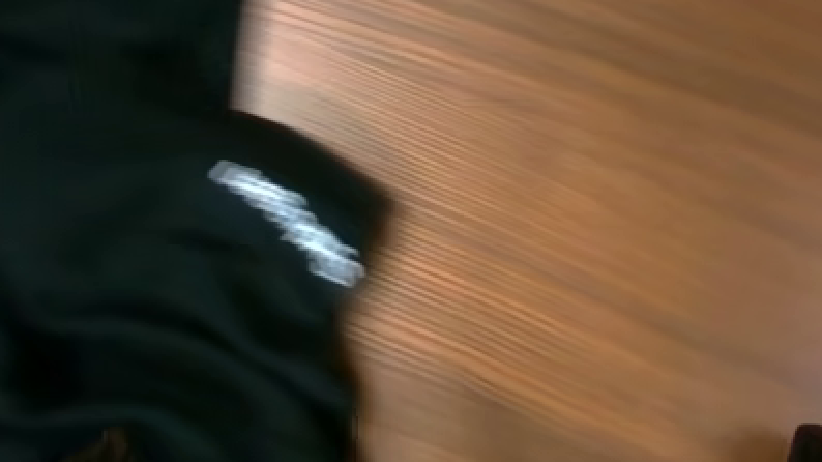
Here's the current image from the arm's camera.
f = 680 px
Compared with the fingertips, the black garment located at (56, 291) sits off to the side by 5.2 in left.
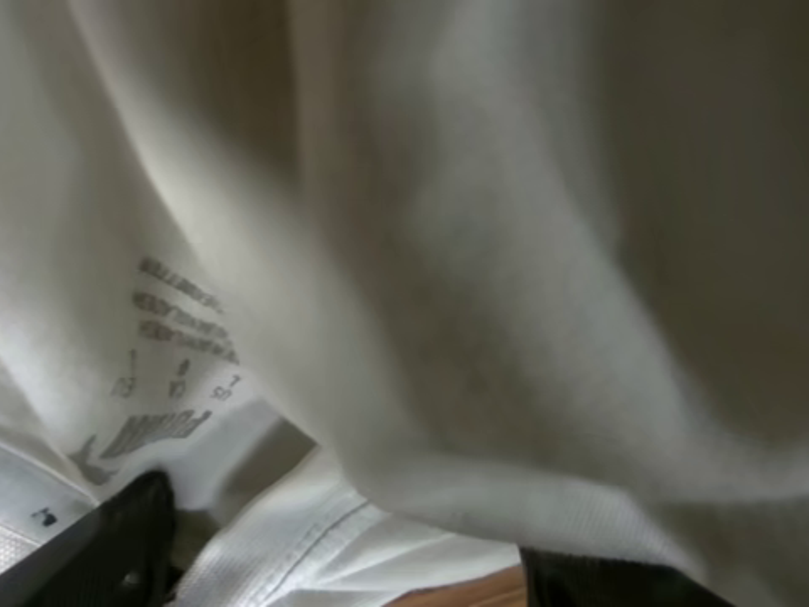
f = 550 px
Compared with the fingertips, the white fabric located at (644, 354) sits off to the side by 1.5 in right.
